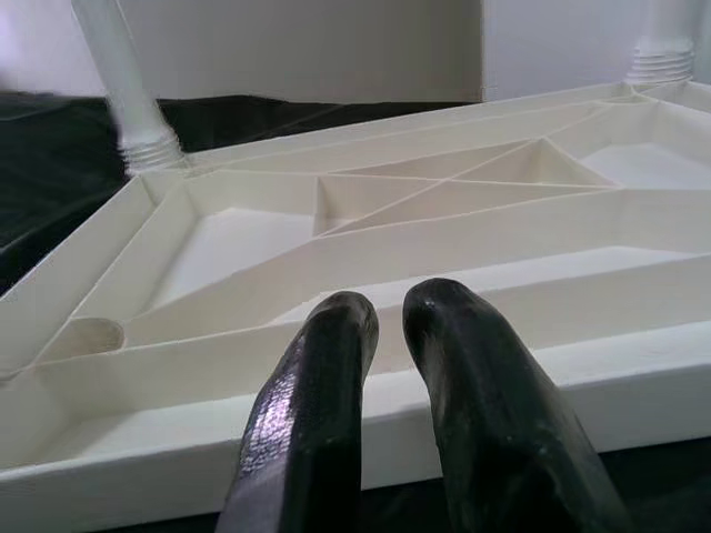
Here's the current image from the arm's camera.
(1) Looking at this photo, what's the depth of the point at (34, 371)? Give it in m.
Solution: It's 0.155 meters away.
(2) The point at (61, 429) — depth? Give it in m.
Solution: Approximately 0.156 meters.
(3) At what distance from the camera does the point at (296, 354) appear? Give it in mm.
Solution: It's about 72 millimeters away.
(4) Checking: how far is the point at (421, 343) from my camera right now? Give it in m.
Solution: I'd say 0.086 meters.
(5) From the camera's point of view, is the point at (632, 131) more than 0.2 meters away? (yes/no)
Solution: yes
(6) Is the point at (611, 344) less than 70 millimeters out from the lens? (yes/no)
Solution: no
